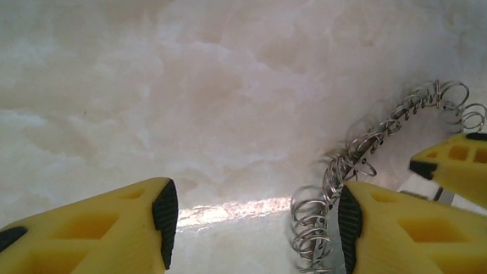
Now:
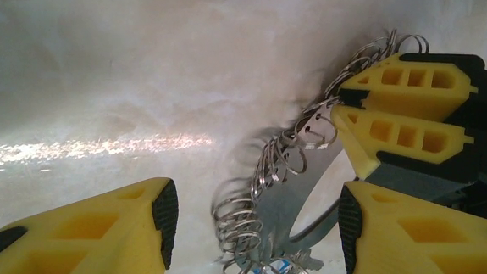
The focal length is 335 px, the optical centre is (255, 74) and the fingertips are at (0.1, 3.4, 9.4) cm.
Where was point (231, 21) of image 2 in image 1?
[257, 101]
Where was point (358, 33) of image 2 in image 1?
[372, 90]
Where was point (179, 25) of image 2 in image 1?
[220, 110]
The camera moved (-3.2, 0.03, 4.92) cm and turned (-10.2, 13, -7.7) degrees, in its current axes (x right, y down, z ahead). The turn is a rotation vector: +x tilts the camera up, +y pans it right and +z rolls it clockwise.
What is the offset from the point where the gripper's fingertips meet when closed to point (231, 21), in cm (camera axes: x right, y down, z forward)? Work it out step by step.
Match in image 1: (257, 101)
Lens distortion: small
Without the rotation = (257, 101) rotated by (10.2, -13, 7.7) degrees = (180, 36)
Parallax in x = 180 − 231 = -51 px
Pixels from centre = 180 − 255 = -75 px
Depth = (focal length × move right − pixels from centre × move ahead) / parallax = (335 × (-3.2) − (-75) × 4.92) / (-51) = (-1072 − (-369)) / (-51) = -703 / (-51) = 13.8 cm
Right of the camera = (x − centre x) × depth / focal length = (231 − 255) × 13.8 / 335 = -1.0 cm
Down from the camera = (y − centre y) × depth / focal length = (21 − 74) × 13.8 / 335 = -2.2 cm
Offset = (right, down, depth) − fingertips = (-1.0, -2.2, 13.8) − (0.1, 3.4, 9.4) = (-1.1, -5.6, 4.4) cm
Would closing now pinch that exact spot? no
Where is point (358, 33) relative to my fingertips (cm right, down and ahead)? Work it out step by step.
Match in image 1: (372, 90)
Lens distortion: small
Without the rotation = (372, 90) rotated by (10.2, -13, 7.7) degrees = (293, 41)
Parallax in x = 293 − 358 = -65 px
Pixels from centre = 293 − 255 = 38 px
Depth = (focal length × move right − pixels from centre × move ahead) / parallax = (335 × (-3.2) − 38 × 4.92) / (-65) = (-1072 − 186.96) / (-65) = -1258.96 / (-65) = 19.4 cm
Right of the camera = (x − centre x) × depth / focal length = (358 − 255) × 19.4 / 335 = 6.0 cm
Down from the camera = (y − centre y) × depth / focal length = (33 − 74) × 19.4 / 335 = -2.4 cm
Offset = (right, down, depth) − fingertips = (6.0, -2.4, 19.4) − (0.1, 3.4, 9.4) = (5.9, -5.8, 10.0) cm
Would closing now pinch that exact spot? no
